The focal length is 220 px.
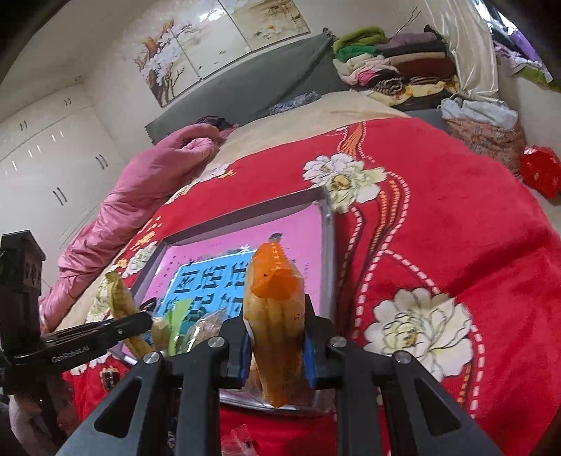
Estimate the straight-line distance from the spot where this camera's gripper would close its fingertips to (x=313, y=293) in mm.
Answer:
53

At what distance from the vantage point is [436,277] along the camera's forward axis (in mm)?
133

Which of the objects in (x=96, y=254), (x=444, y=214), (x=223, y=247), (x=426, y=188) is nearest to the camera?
(x=444, y=214)

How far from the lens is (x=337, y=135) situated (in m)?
0.448

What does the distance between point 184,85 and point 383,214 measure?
2.500 m

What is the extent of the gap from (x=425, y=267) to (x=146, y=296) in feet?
1.194

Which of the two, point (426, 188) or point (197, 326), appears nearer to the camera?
point (197, 326)

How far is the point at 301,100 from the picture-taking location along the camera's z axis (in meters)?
1.362

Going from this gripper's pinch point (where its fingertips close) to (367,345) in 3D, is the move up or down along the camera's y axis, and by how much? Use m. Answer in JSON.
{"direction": "down", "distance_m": 0.034}

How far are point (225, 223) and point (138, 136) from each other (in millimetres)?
2772

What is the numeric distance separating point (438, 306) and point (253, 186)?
14.61 inches

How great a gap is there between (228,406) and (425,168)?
32.4 centimetres

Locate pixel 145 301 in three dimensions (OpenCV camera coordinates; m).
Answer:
(-0.207, 0.087, 0.282)

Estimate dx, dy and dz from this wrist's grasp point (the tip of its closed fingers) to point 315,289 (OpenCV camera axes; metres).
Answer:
(0.030, 0.000, 0.047)

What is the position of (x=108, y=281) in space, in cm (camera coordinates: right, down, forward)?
(-16.2, 3.4, 15.7)

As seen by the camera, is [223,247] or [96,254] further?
[96,254]

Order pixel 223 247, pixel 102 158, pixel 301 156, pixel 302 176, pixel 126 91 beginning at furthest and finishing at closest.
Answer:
1. pixel 102 158
2. pixel 126 91
3. pixel 301 156
4. pixel 302 176
5. pixel 223 247

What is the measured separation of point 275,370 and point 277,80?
6.722 ft

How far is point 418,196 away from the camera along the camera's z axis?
184 mm

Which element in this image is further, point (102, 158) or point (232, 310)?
point (102, 158)

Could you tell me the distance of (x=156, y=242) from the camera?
403mm

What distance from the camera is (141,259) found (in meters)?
0.369

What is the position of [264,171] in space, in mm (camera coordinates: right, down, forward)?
(-31, -164, 453)

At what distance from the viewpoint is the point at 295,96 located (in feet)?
5.013

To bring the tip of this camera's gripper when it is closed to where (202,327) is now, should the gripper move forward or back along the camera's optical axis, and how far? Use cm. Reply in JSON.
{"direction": "forward", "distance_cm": 2.0}

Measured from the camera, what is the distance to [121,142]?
2.076 metres

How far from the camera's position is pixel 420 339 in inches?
4.71
